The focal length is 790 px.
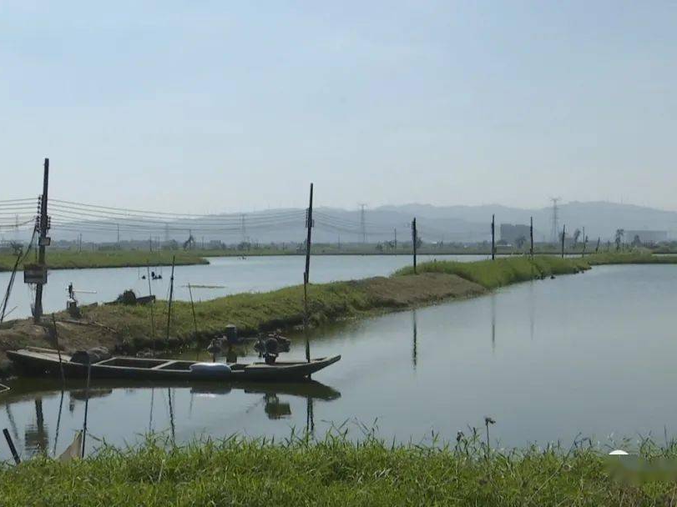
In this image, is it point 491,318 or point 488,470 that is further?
point 491,318

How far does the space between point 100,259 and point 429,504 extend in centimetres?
7498

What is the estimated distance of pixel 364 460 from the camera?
626 centimetres

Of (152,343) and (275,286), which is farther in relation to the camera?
(275,286)

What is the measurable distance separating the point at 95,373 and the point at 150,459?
849cm

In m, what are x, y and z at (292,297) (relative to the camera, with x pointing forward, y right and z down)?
(23.89, -1.39, 1.33)

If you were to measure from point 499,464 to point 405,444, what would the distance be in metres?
2.66

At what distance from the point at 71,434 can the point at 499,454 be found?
6.25 m

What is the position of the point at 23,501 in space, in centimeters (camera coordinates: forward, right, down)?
(519, -206, 162)

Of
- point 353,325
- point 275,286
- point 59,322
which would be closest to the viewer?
point 59,322

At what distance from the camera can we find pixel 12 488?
5.52m

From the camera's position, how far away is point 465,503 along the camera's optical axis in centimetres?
521

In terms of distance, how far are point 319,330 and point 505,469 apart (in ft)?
53.4

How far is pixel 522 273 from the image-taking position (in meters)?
49.3

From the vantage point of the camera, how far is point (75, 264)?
2647 inches

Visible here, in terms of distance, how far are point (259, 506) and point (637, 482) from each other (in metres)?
2.54

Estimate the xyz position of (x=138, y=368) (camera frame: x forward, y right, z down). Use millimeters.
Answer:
(13974, -3523, 2029)

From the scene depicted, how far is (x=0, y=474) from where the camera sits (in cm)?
600

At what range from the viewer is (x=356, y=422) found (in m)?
9.85

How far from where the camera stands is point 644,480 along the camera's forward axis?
17.3ft

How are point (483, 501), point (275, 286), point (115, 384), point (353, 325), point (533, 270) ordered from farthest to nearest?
point (533, 270)
point (275, 286)
point (353, 325)
point (115, 384)
point (483, 501)

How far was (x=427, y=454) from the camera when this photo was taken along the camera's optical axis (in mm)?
6635
